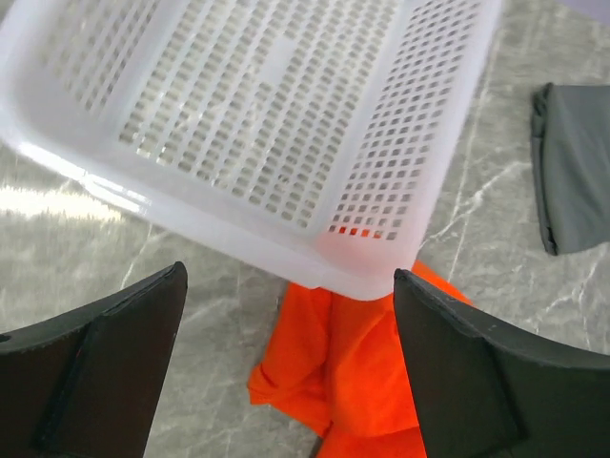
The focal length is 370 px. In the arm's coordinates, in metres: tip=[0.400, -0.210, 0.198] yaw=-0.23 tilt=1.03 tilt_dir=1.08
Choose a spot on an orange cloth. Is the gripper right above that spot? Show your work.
Orange cloth: at (331, 371)
Going straight down, the gripper lands at: (212, 269)
Gap right in the picture ~ 0.085 m
Gap up in the picture ~ -0.079 m
Picture right, in the arm's axes = (cos(yaw), sin(yaw)) = (cos(-0.23), sin(-0.23)) = (0.974, -0.228)
Picture up, in the arm's axes = (-sin(yaw), cos(yaw)) = (0.228, 0.974)
Move = gap right * picture right + gap up * picture up = 0.085 * (0.974, -0.228) + (-0.079) * (0.228, 0.974) = (0.065, -0.096) m
Target = tip + move = (0.400, -0.210) + (0.065, -0.096) = (0.465, -0.306) m
Distance to move = sqrt(0.065**2 + (-0.096)**2) = 0.116 m
Lined up (within 0.02 m)? 0.116 >= 0.02, so no
